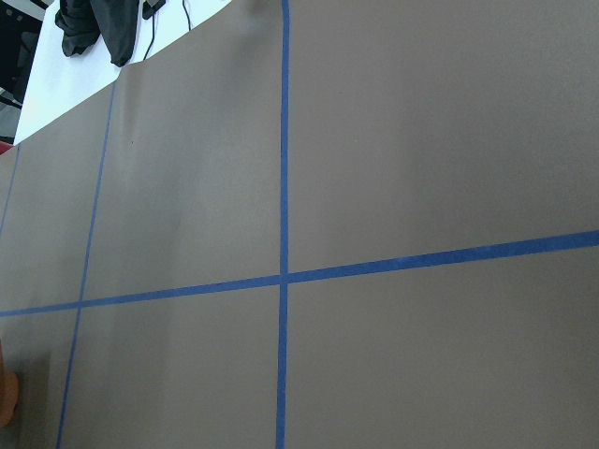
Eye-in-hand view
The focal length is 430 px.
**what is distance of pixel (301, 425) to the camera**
About 14.9 inches.

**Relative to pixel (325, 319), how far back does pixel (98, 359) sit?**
Pixel (98, 359) is farther by 8.0 inches.

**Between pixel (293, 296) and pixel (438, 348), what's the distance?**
5.7 inches

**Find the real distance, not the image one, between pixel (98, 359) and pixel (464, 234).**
Roughly 20.2 inches.

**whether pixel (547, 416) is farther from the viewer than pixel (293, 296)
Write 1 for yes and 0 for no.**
0

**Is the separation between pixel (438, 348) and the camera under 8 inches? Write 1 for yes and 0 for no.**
0

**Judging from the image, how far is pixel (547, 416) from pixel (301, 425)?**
They're about 7.7 inches apart.

